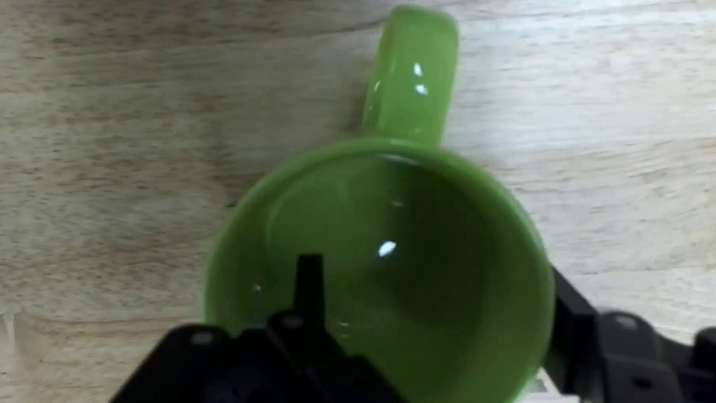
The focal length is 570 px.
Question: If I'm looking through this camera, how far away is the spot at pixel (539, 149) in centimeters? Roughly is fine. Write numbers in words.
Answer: Twenty-three centimetres.

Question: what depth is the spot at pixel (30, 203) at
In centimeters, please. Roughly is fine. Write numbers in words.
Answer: Twenty-two centimetres.

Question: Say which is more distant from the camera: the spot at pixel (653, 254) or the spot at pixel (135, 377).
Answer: The spot at pixel (653, 254).

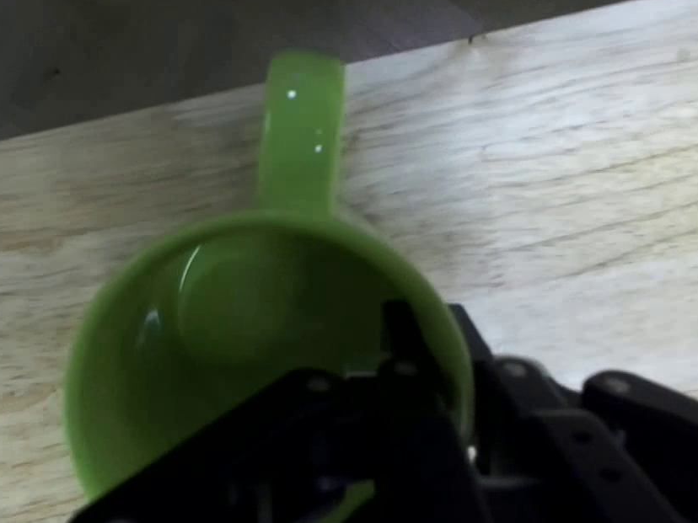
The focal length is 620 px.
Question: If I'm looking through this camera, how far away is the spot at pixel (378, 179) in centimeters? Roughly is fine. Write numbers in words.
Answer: Twenty-two centimetres.

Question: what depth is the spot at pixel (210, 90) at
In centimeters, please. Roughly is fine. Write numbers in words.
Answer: Eighty-seven centimetres.

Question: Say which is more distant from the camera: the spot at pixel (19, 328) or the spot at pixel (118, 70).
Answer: The spot at pixel (118, 70).

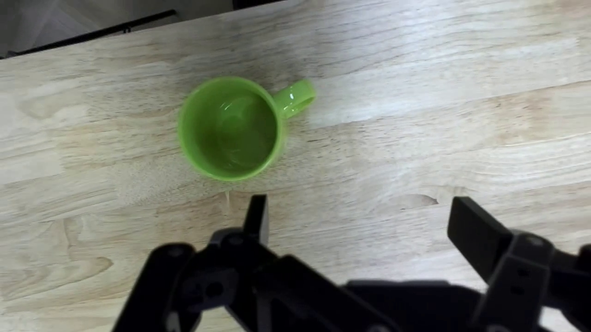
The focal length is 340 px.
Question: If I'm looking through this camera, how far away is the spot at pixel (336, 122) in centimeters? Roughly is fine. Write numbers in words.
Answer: Thirty-six centimetres.

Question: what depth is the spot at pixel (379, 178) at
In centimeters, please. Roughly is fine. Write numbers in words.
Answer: Thirty-six centimetres.

